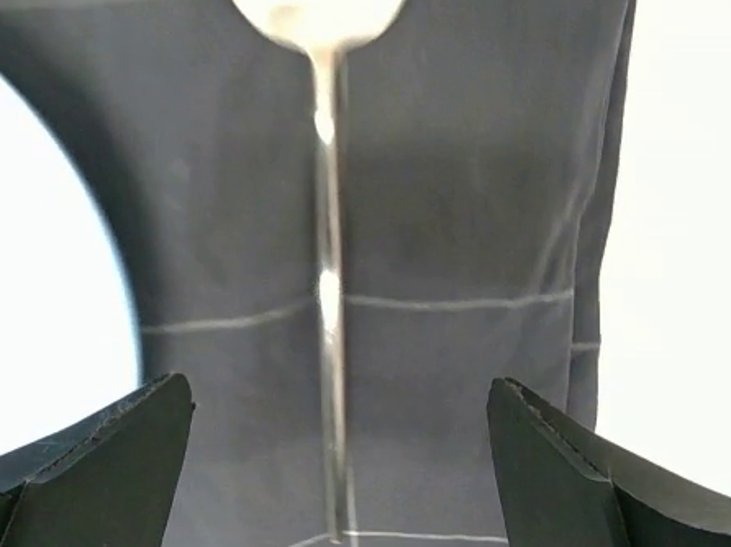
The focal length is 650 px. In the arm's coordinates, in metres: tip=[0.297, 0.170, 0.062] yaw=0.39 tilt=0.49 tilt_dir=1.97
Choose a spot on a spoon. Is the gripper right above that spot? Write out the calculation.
Spoon: pixel (330, 282)
Spot straight below the gripper: (345, 313)
Error right in the picture ≈ -0.005 m
Error up in the picture ≈ 0.010 m
Picture right, in the arm's axes = (cos(yaw), sin(yaw)) = (cos(0.39), sin(0.39)) = (0.925, 0.380)
Picture up, in the arm's axes = (-sin(yaw), cos(yaw)) = (-0.380, 0.925)
Move = error right × picture right + error up × picture up = -0.005 × (0.925, 0.380) + 0.010 × (-0.380, 0.925) = (-0.008, 0.007) m
New position = tip + move = (0.297, 0.170) + (-0.008, 0.007) = (0.289, 0.177) m
Length of the move = √((-0.008)² + 0.007²) = 0.011 m
Lined up (within 0.02 m)? 0.011 < 0.02, so yes
